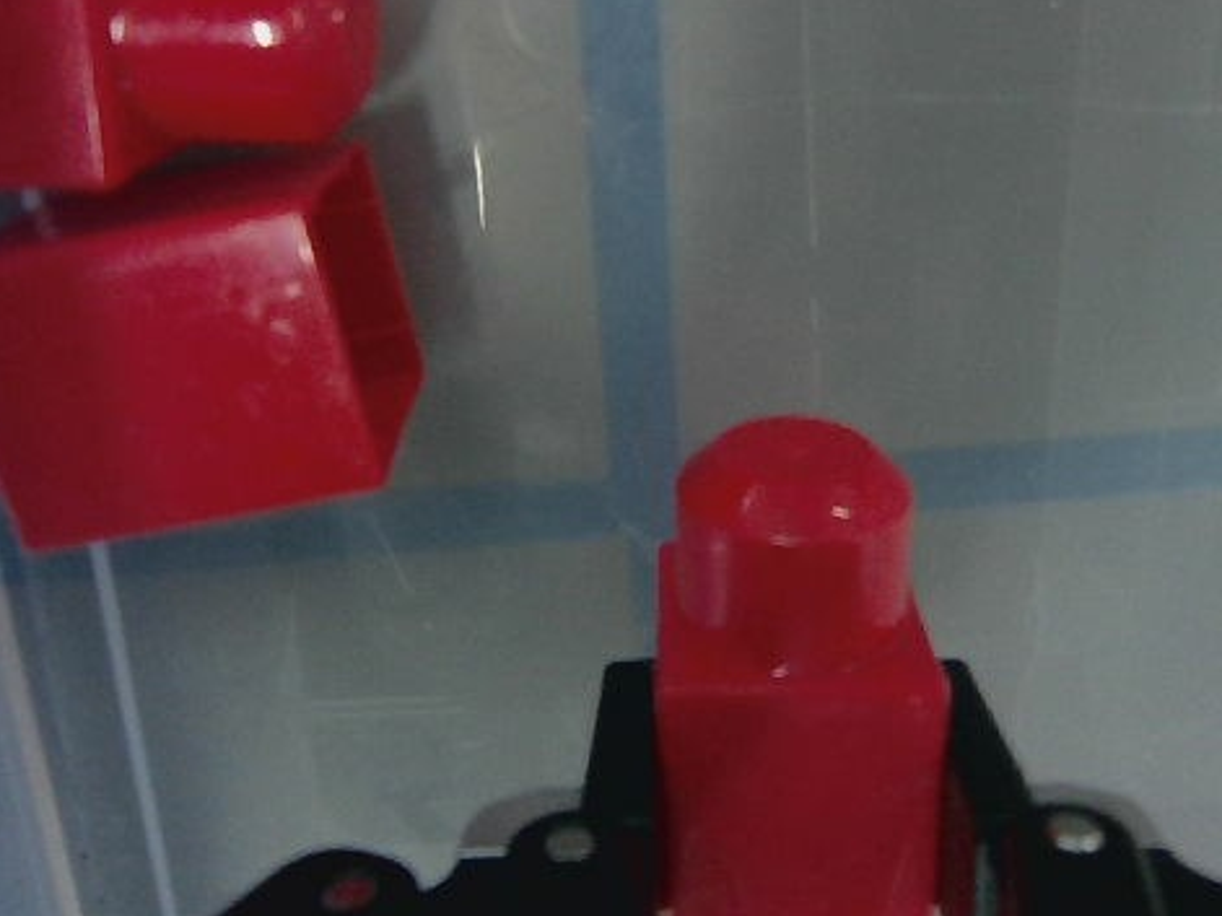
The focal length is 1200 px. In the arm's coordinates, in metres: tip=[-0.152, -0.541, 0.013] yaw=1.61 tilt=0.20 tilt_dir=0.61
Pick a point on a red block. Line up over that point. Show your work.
Red block: at (802, 694)
Going straight down, the gripper lands at: (785, 734)
Gap right in the image ≈ -0.003 m
Gap up in the image ≈ 0.025 m
Image right, in the arm's axes = (cos(yaw), sin(yaw)) = (cos(1.61), sin(1.61)) = (-0.039, 0.999)
Image up, in the arm's axes = (-sin(yaw), cos(yaw)) = (-0.999, -0.039)
Move = gap right · image right + gap up · image up = -0.003 · (-0.039, 0.999) + 0.025 · (-0.999, -0.039) = (-0.025, -0.004) m
Goal = tip + move = (-0.152, -0.541) + (-0.025, -0.004) = (-0.177, -0.545) m
Length of the move = √((-0.025)² + (-0.004)²) = 0.025 m
Lined up before moving (within 0.02 m)? 0.025 ≥ 0.02, so no
